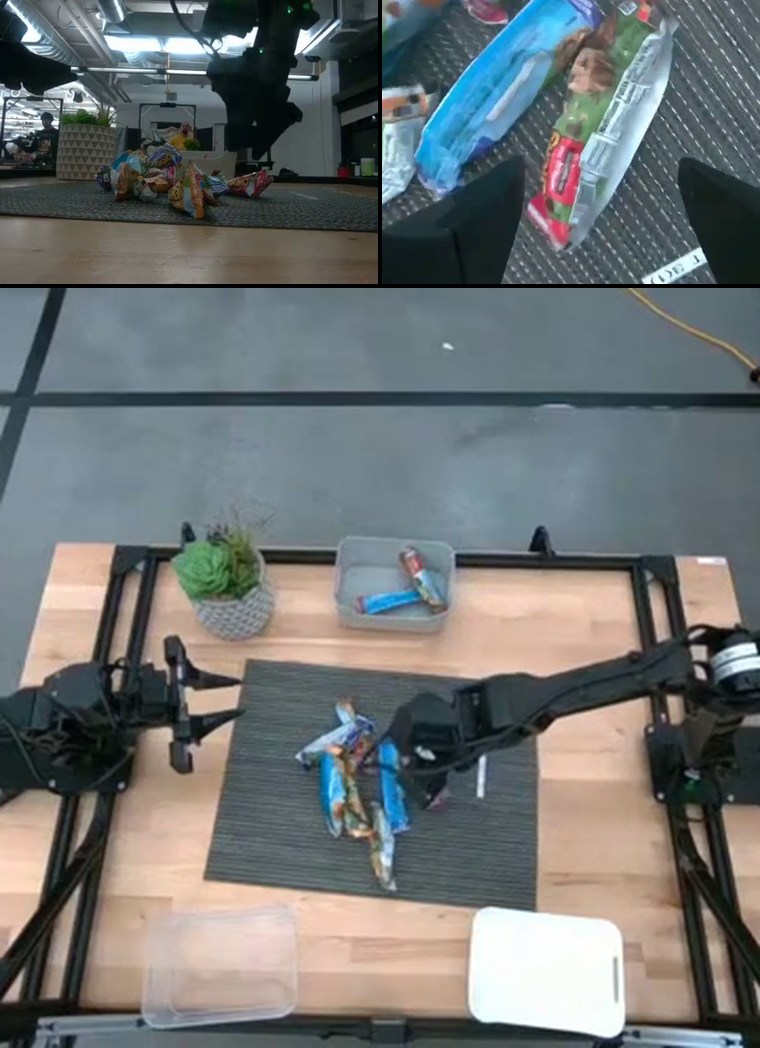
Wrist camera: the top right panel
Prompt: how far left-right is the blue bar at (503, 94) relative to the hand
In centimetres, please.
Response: 4.8 centimetres left.

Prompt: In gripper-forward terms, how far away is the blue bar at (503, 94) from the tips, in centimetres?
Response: Approximately 4.5 centimetres.

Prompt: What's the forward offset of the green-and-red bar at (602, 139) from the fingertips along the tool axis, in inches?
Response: Approximately 1.2 inches.

